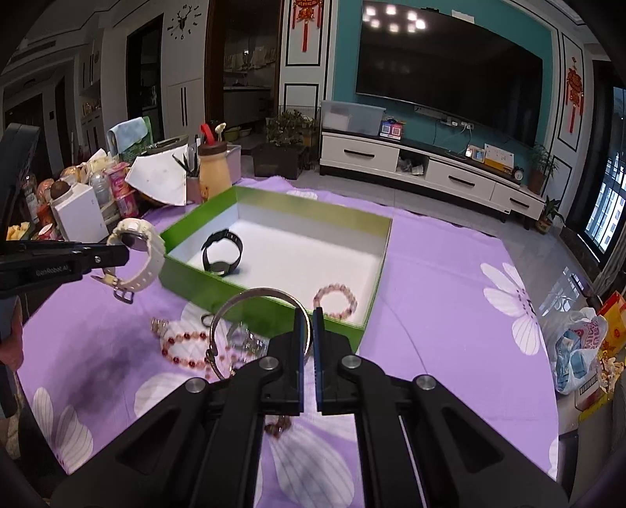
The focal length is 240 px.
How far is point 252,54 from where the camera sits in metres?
2.977

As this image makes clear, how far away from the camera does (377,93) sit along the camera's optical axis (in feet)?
5.244

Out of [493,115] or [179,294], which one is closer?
[179,294]

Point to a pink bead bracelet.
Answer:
[335,302]

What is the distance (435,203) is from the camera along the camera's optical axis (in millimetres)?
1704

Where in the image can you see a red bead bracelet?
(186, 350)

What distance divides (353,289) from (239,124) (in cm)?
351.2

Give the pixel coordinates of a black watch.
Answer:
[221,252]

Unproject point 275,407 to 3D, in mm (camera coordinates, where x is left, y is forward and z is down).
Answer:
(11, 65, 49)

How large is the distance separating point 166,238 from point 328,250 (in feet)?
0.813

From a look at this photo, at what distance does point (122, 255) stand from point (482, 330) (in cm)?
43.4

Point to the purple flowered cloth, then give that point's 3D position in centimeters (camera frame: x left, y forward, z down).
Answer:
(430,274), at (-19.6, 35.4, 3.2)

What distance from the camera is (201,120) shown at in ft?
7.438

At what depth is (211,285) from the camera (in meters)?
0.232

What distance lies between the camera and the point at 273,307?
0.685 feet

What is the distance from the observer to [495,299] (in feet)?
1.008

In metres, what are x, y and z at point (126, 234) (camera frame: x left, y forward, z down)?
(0.156, 0.162, -0.017)

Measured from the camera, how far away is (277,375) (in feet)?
0.246

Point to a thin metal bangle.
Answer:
(243, 301)

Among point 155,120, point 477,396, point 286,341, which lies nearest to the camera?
point 286,341

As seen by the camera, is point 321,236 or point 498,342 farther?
point 321,236

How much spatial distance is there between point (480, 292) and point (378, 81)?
6.326 feet
